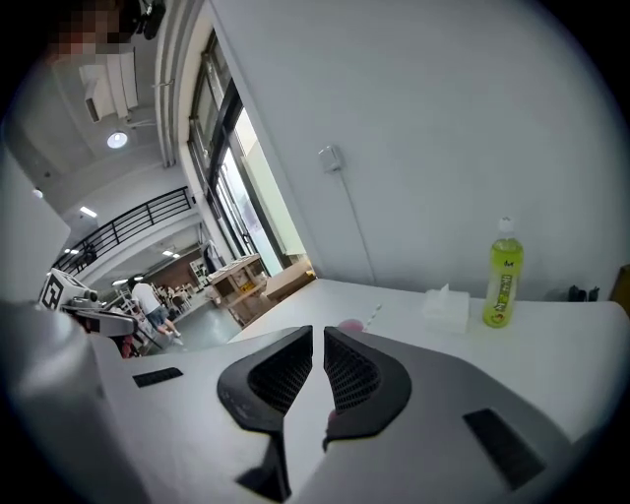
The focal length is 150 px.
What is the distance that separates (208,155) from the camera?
1.82 meters

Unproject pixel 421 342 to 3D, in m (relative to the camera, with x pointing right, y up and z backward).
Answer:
(0.227, -0.190, -0.252)

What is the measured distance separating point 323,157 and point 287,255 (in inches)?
52.74

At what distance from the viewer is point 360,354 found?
66mm

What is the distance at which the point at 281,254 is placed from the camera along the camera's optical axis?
68.17 inches

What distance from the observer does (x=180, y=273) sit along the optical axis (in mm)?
3806

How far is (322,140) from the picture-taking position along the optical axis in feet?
1.59

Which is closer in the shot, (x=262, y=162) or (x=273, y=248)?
(x=262, y=162)

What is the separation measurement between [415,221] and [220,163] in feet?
8.65

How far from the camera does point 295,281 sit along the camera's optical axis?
78.2cm

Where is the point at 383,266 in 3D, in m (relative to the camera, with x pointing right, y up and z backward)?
(0.266, -0.050, -0.556)

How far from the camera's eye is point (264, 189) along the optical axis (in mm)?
1456

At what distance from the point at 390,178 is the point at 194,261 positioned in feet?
17.57

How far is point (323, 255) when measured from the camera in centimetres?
78.2

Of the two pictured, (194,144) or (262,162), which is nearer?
(262,162)

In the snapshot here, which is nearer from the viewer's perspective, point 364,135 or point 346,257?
point 364,135

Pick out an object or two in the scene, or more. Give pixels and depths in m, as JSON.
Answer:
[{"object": "tissue pack", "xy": [445, 307], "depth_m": 0.241}]

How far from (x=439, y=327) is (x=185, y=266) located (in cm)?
576.2
